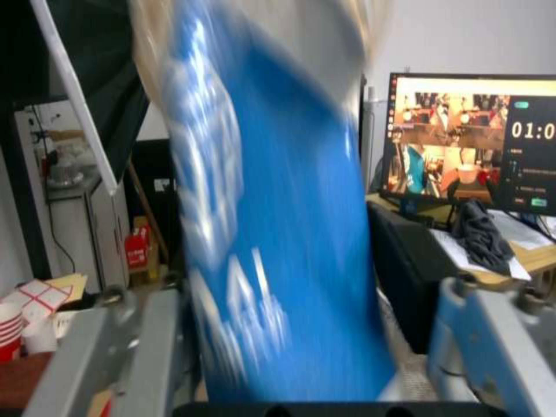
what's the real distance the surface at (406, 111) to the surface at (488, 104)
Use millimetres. ~279 millimetres
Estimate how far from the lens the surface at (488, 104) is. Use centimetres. ~103 centimetres
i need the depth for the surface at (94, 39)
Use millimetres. ~850 millimetres
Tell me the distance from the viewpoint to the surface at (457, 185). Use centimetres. ~111 centimetres
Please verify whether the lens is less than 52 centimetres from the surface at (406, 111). no
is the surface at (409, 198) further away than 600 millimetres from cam yes
